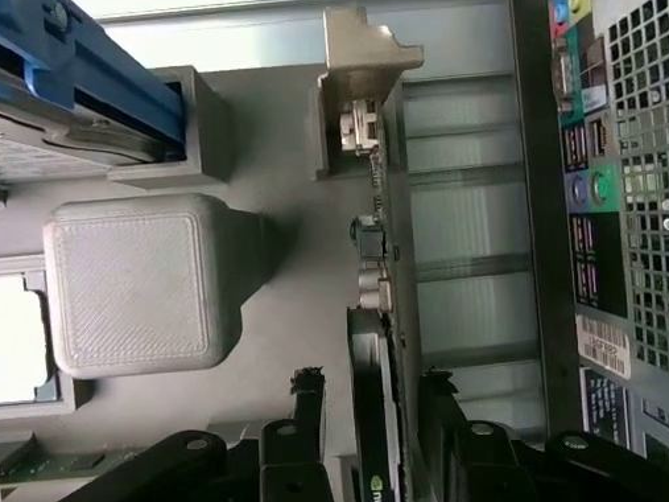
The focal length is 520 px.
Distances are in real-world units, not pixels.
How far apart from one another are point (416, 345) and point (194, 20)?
171mm

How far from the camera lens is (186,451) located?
0.097 metres

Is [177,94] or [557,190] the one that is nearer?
[177,94]

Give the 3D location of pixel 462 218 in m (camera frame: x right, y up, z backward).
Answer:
(0.056, 0.014, -0.226)

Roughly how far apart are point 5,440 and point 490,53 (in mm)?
264

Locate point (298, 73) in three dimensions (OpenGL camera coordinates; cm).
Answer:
(-1.5, 7.5, -21.8)

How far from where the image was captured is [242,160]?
0.719 ft

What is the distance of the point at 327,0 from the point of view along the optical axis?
0.221 metres

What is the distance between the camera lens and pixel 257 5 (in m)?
0.221

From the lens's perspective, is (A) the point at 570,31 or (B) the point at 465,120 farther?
(B) the point at 465,120

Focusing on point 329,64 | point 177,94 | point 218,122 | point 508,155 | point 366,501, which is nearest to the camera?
point 329,64

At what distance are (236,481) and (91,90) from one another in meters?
0.086

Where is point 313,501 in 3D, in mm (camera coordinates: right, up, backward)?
(-3, -38, -80)

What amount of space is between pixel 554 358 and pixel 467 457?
0.455 feet

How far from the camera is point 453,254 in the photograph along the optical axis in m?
0.227

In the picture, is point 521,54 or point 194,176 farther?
point 521,54

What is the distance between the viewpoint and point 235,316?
3.59 inches

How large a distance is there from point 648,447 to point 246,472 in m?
0.180

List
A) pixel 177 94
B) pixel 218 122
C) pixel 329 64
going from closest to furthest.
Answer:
pixel 329 64 → pixel 177 94 → pixel 218 122

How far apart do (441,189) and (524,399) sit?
0.100 metres

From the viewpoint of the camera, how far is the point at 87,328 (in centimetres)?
8.2

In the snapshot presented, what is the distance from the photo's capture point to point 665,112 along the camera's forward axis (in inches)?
5.71

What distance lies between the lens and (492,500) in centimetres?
8.0
